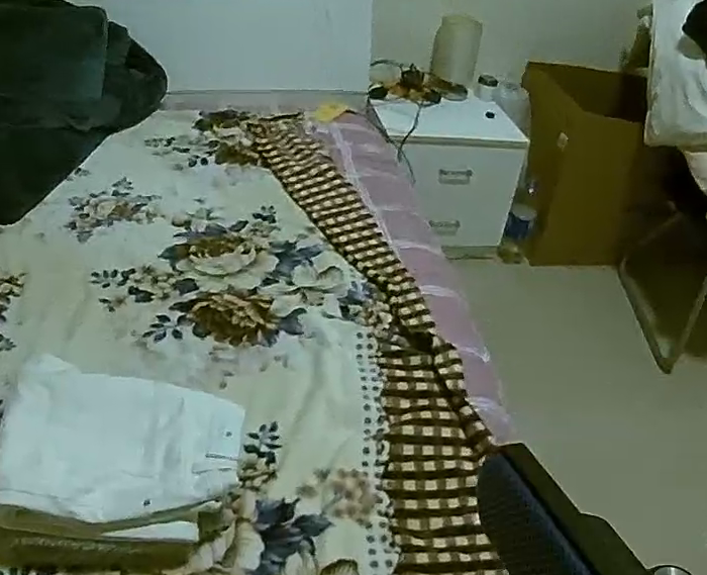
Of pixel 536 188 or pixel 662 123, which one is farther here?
pixel 536 188

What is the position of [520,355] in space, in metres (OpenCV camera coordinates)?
(0.507, 0.201, 1.822)

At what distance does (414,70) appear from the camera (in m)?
2.015

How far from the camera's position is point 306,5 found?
177.6 cm

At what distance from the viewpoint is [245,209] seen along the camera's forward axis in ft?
4.334

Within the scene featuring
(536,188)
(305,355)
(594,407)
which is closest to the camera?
(305,355)

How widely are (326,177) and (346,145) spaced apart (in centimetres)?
20.2

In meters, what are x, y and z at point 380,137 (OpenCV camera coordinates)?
(0.081, -0.406, 1.681)

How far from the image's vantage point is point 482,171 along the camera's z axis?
1.913 metres

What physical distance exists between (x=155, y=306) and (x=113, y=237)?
0.783ft

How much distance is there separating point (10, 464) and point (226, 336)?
462 mm

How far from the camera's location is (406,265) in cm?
123.9

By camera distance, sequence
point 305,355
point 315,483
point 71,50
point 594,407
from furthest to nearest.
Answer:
point 594,407 → point 71,50 → point 305,355 → point 315,483

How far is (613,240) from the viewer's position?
83.68 inches

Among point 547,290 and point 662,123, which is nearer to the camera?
point 662,123

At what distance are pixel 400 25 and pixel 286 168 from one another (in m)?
0.824

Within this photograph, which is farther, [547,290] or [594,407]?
[547,290]

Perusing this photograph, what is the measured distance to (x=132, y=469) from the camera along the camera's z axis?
2.218 ft

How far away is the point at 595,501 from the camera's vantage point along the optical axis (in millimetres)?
1460

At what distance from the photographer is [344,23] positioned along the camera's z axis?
183.5cm

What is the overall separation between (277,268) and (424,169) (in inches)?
33.15

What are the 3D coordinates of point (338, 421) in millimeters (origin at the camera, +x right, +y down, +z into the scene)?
(-18, 197, 907)

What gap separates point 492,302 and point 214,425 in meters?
1.386
